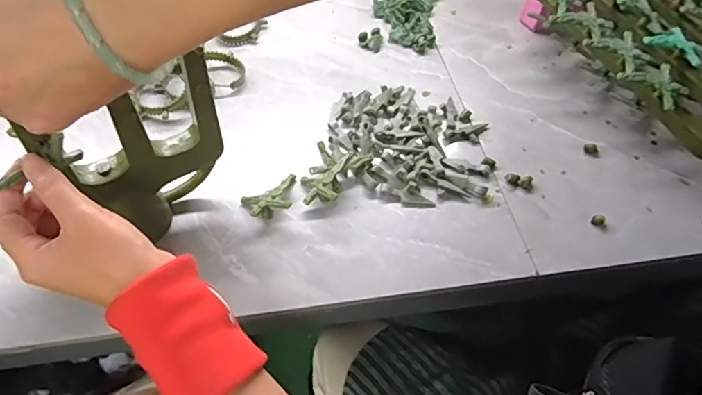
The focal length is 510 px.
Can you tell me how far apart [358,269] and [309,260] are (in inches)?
1.83

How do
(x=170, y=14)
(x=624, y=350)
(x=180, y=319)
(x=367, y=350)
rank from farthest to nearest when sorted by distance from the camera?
(x=367, y=350), (x=624, y=350), (x=180, y=319), (x=170, y=14)

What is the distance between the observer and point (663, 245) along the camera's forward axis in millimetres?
513

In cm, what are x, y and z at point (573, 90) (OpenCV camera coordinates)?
(27.6, -13.3, 64.4)

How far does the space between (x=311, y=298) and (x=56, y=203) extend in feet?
0.718

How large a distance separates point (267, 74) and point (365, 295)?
1.018 ft

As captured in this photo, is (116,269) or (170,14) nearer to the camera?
(170,14)

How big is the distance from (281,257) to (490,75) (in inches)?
14.30

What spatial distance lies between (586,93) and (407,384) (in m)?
0.414

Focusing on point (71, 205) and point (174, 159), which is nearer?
point (71, 205)

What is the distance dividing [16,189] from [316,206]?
0.259 m

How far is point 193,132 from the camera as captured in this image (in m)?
0.441

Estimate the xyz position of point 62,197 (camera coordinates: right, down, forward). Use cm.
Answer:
(-18.9, 0.0, 32.8)

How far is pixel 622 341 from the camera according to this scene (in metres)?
0.501

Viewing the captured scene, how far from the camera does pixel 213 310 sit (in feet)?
1.089

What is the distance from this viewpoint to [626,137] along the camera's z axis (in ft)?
1.956

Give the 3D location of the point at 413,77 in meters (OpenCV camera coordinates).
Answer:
(0.078, -0.150, 0.638)

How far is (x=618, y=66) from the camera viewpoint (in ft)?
1.881

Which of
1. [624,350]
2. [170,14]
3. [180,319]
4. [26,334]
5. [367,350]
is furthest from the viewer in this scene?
[367,350]

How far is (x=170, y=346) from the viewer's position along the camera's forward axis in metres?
0.306

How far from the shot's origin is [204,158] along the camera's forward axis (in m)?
0.468

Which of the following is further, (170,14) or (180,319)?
(180,319)

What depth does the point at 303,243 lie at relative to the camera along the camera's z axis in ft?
1.613
